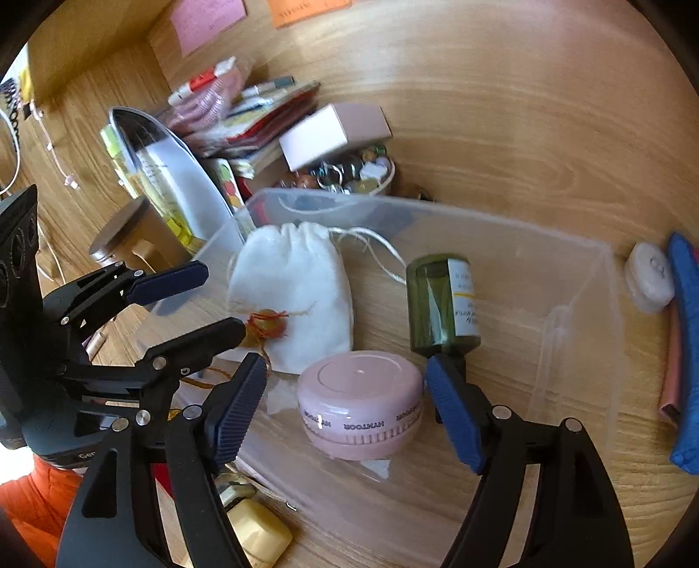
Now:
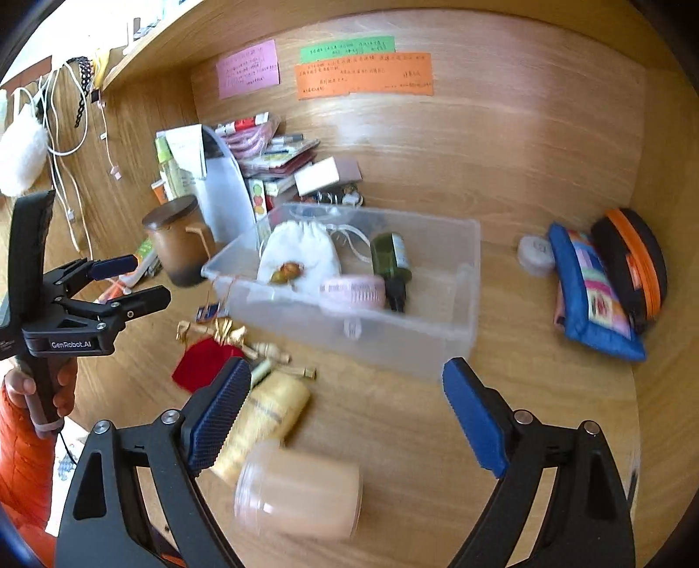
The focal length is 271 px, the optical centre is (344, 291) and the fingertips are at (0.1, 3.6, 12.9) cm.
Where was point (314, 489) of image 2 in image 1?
out of view
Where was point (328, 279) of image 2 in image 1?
[321, 400]
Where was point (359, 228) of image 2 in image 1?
[385, 235]
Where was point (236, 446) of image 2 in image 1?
out of view
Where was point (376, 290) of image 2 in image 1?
[404, 422]
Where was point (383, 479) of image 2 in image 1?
out of view
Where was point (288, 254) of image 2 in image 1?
[265, 288]
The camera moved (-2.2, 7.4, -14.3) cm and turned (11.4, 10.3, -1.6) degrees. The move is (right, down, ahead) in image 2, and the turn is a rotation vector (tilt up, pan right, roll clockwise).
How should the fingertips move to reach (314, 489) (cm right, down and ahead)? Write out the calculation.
Match in image 1: out of view, so can't triangulate
Depth by eye ≈ 11.6 cm
Right of the camera ≈ -1.6 cm
Down from the camera ≈ 10.6 cm
From the fingertips = (right, down, depth) − fingertips = (-1.6, 10.6, 11.6) − (0.1, 3.6, 12.9) = (-1.7, 7.0, -1.3) cm
Between the fingers? no
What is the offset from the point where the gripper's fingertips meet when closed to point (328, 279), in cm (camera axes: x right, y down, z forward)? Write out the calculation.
Match in image 1: (321, 400)
Lens distortion: small
Corrected for the turn = (321, 400) rotated by (-11.4, -10.3, 1.6) degrees = (261, 473)
Disparity in y = 473 − 279 = 194 px
Pixels from centre = 473 − 291 = 182 px
Depth = (focal length × move down − pixels from centre × move ahead) ÷ disparity = (271 × 7.4 − 182 × (-14.3)) ÷ 194 = (2005.4 − (-2602.6)) ÷ 194 = 4608 ÷ 194 = 23.8 cm
Right of the camera = (x − centre x) × depth ÷ focal length = (328 − 344) × 23.8 ÷ 271 = -1.4 cm
Down from the camera = (y − centre y) × depth ÷ focal length = (279 − 291) × 23.8 ÷ 271 = -1.1 cm
From the fingertips = (right, down, depth) − fingertips = (-1.4, -1.1, 23.8) − (0.1, 3.6, 12.9) = (-1.5, -4.7, 10.9) cm
Between the fingers? no
